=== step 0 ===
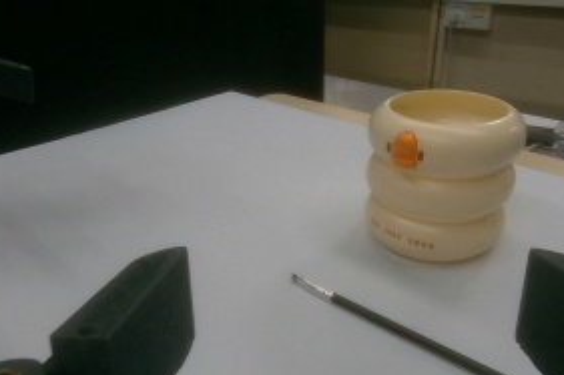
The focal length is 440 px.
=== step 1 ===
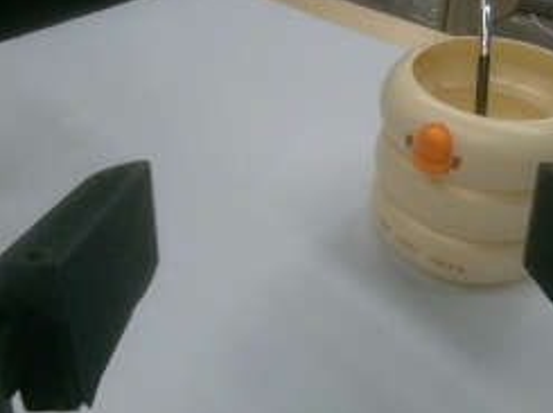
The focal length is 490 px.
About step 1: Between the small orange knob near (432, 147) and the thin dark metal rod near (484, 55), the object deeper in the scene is the thin dark metal rod.
